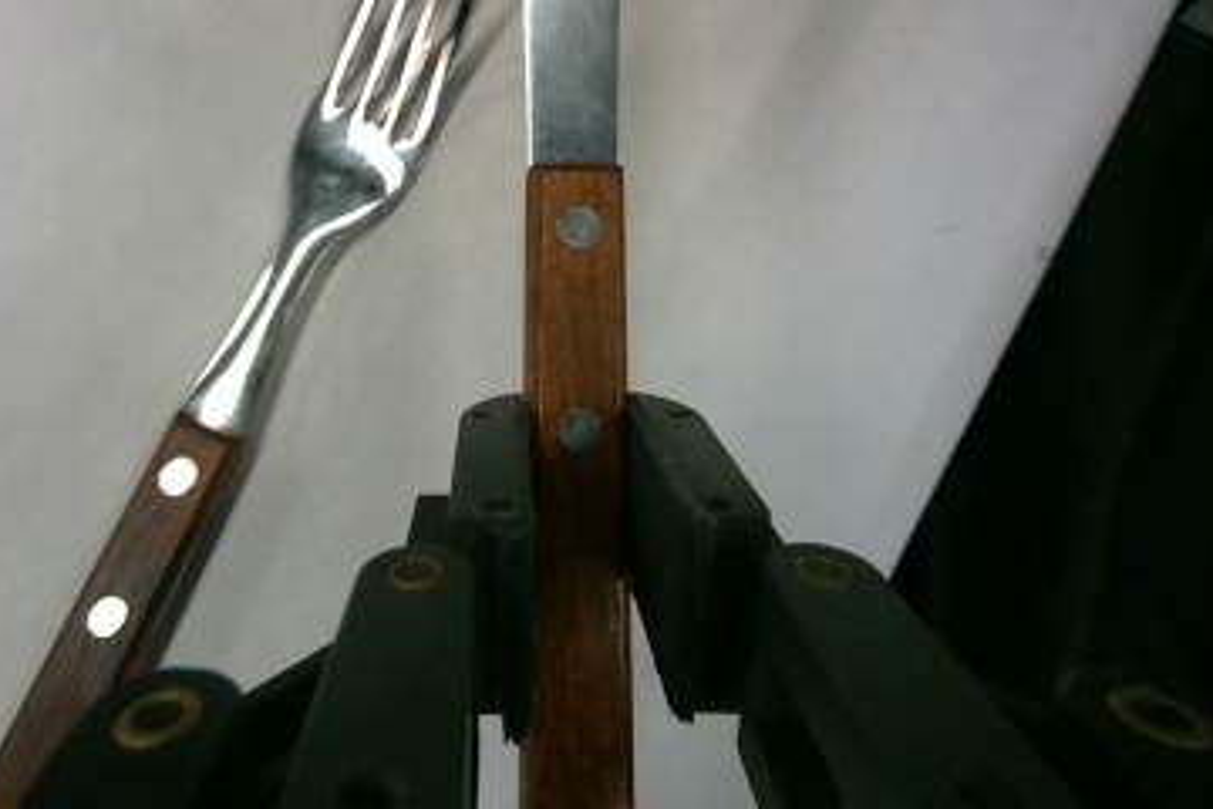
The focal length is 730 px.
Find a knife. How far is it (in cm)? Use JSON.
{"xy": [577, 321], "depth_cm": 8.7}
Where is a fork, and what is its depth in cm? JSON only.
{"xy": [304, 220], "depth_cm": 14.1}
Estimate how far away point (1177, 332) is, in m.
0.177
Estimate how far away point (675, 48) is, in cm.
15.3
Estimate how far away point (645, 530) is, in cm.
8.4
